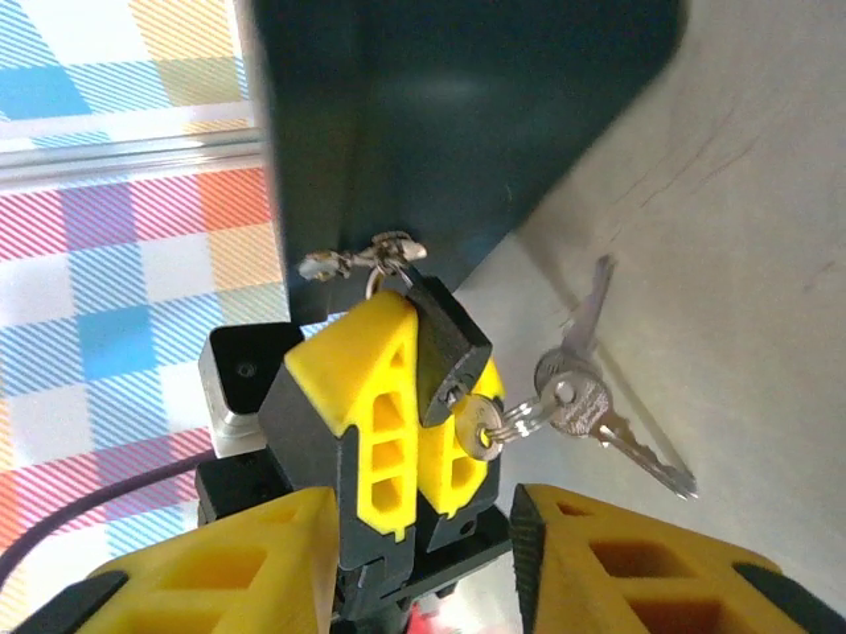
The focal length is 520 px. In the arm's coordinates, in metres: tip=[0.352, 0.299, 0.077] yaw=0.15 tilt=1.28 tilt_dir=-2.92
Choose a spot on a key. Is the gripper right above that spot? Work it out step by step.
Key: at (475, 428)
Spot straight below the gripper: (711, 440)
Gap right in the picture ≈ -0.041 m
Gap up in the picture ≈ -0.022 m, ignoring height (the point only appears above the landing spot because of the viewpoint)
Picture right, in the arm's axes = (cos(yaw), sin(yaw)) = (cos(0.15), sin(0.15)) = (0.989, 0.149)
Picture up, in the arm's axes = (-sin(yaw), cos(yaw)) = (-0.149, 0.989)
Move = gap right · picture right + gap up · picture up = -0.041 · (0.989, 0.149) + (-0.022) · (-0.149, 0.989) = (-0.037, -0.028) m
Goal = tip + move = (0.352, 0.299) + (-0.037, -0.028) = (0.315, 0.271) m
Distance to move = √((-0.037)² + (-0.028)²) = 0.046 m
Lined up (within 0.02 m)? 0.046 ≥ 0.02, so no
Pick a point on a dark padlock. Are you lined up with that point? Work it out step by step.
Dark padlock: at (452, 346)
Spot straight below the gripper: (711, 440)
Gap right in the picture ≈ -0.044 m
Gap up in the picture ≈ 0.005 m
Picture right, in the arm's axes = (cos(yaw), sin(yaw)) = (cos(0.15), sin(0.15)) = (0.989, 0.149)
Picture up, in the arm's axes = (-sin(yaw), cos(yaw)) = (-0.149, 0.989)
Move = gap right · picture right + gap up · picture up = -0.044 · (0.989, 0.149) + 0.005 · (-0.149, 0.989) = (-0.044, -0.002) m
Goal = tip + move = (0.352, 0.299) + (-0.044, -0.002) = (0.308, 0.297) m
Distance to move = √((-0.044)² + (-0.002)²) = 0.044 m
Lined up (within 0.02 m)? 0.044 ≥ 0.02, so no
